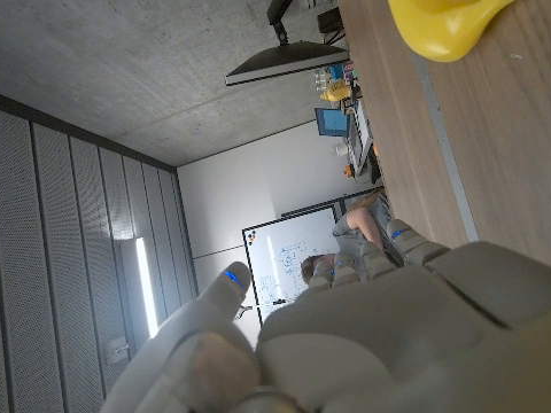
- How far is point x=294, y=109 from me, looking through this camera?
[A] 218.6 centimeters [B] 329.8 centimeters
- A
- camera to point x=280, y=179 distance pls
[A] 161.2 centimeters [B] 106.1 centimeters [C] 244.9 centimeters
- C
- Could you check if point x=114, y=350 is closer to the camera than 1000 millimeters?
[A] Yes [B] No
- B
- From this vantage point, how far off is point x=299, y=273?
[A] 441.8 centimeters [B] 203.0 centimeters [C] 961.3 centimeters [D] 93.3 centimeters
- B
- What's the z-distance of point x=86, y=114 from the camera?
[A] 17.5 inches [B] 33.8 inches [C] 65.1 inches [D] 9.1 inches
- C
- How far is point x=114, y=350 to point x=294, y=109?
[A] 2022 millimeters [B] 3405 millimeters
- A
